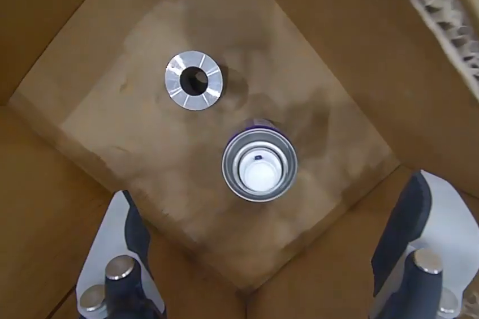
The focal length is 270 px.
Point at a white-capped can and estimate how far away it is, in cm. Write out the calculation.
Position in the image: (258, 157)
Edge pixels: (233, 191), (286, 136)
Size in the image = √((286 − 233)² + (191 − 136)²) = 76 px
Real size ≈ 4.2 cm
Distance from the camera = focal length × real size / size in the image = 270 × 4.2 / 76 = 14.9 cm
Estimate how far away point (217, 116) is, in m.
0.241
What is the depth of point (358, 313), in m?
0.186
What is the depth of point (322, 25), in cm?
17.3
